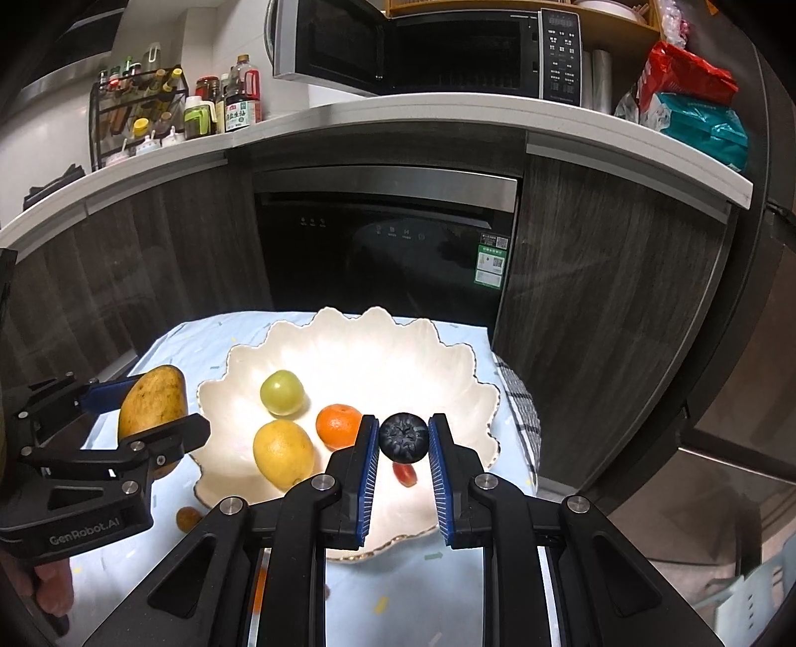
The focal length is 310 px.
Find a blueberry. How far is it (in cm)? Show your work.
Location: (404, 432)
Endpoints: (403, 412), (403, 463)
Size in the image = 463 - 412 = 51 px
Physical size ≈ 1.9 cm
Depth = focal length · physical size / size in the image = 310 · 1.9 / 51 = 11.5 cm
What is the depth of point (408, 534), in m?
0.169
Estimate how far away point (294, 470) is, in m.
0.222
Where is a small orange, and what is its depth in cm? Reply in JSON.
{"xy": [336, 423], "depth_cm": 26.3}
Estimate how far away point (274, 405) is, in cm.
28.9
